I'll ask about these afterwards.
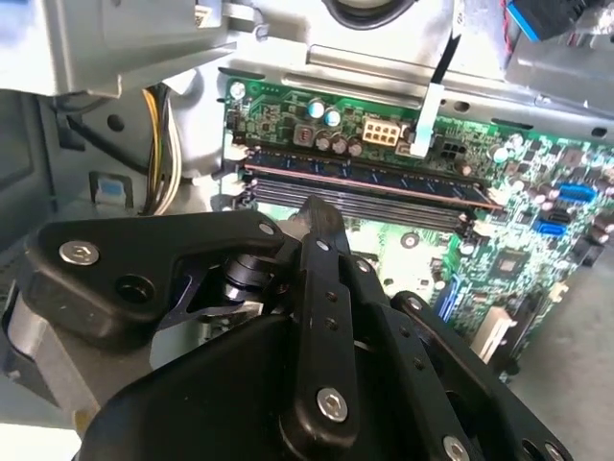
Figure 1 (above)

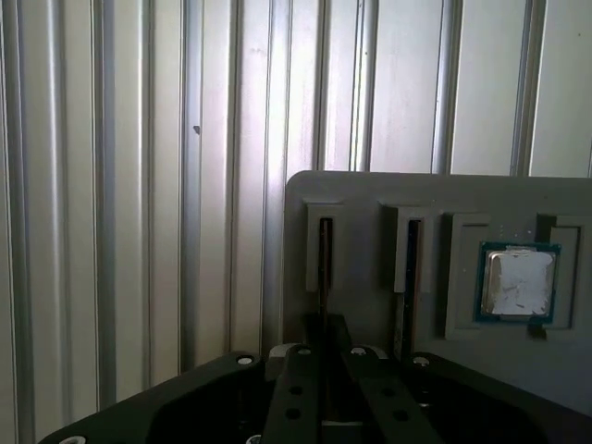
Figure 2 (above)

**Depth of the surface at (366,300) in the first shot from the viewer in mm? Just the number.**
104

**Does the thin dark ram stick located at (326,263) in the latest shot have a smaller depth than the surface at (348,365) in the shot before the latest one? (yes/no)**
No.

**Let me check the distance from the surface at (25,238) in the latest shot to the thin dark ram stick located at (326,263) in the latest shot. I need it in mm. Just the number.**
142

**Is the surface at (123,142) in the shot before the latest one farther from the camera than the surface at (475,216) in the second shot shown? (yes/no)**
Yes.

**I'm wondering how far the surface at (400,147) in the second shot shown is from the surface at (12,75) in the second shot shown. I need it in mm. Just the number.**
181

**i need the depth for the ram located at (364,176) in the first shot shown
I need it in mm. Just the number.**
199

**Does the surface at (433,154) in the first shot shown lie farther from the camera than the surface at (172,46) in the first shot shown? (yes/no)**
Yes.

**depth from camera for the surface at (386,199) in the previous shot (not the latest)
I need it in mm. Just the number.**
227

